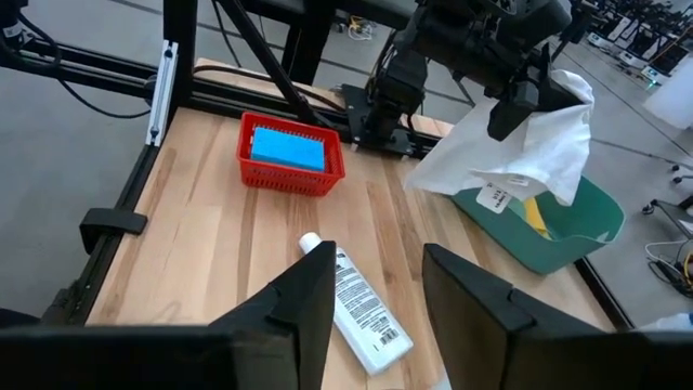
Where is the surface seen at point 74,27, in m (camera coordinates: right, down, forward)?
(-1.599, -0.995, 2.049)

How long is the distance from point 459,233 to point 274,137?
345 mm

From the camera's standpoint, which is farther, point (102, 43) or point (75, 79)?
point (102, 43)

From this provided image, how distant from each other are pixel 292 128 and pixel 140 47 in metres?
2.123

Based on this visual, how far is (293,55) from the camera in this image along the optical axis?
1.056 m

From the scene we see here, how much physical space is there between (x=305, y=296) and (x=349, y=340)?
335mm

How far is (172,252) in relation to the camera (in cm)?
40.1

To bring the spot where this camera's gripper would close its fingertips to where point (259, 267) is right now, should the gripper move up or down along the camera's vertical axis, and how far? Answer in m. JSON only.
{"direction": "down", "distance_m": 0.066}

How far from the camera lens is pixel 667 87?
4693 mm

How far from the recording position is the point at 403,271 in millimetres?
500

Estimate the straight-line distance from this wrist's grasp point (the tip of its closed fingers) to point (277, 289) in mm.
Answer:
44

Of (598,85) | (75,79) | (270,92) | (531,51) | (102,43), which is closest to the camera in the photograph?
(531,51)

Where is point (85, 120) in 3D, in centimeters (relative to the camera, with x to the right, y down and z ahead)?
(-122.7, -35.8, 163.6)

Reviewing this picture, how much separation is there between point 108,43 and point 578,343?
103.62 inches

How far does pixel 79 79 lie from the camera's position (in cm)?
54.1

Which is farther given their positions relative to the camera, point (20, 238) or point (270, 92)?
point (20, 238)

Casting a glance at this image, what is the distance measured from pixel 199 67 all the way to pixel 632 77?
653.2 cm

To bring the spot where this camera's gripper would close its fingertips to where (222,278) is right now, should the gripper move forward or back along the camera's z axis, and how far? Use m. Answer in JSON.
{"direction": "forward", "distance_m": 0.291}

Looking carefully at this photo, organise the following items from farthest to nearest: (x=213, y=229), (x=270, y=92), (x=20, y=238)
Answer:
(x=20, y=238)
(x=270, y=92)
(x=213, y=229)

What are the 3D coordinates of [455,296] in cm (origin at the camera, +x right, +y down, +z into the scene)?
(2.4, 2.2, 7.9)

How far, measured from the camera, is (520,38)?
354mm

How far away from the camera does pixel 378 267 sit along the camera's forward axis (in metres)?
0.491

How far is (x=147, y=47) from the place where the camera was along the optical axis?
2163 millimetres

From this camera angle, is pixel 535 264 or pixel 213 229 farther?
pixel 535 264

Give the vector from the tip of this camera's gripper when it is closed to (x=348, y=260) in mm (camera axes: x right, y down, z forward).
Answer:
(-9, 61, 331)

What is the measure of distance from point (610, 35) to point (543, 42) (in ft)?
21.346

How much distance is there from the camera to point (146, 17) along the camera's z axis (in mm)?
2408
